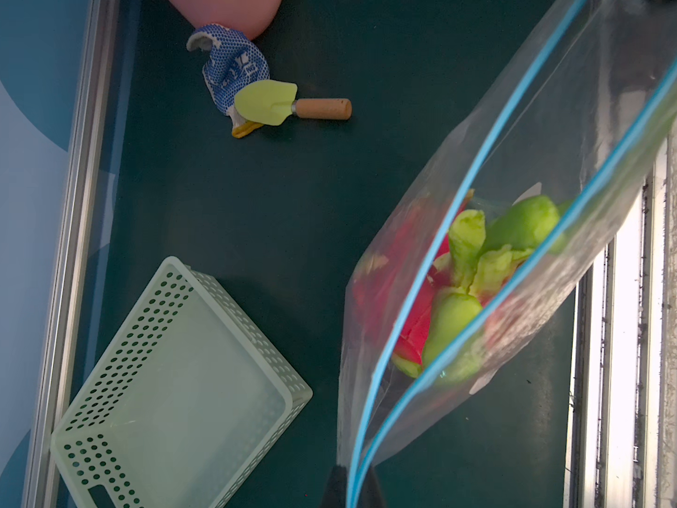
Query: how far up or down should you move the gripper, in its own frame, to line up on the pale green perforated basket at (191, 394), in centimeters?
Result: 25.1 centimeters down
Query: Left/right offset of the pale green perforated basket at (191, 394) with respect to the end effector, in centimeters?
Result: 22.8 centimeters to the left
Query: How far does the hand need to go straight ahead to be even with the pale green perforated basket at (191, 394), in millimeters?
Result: 285 millimeters
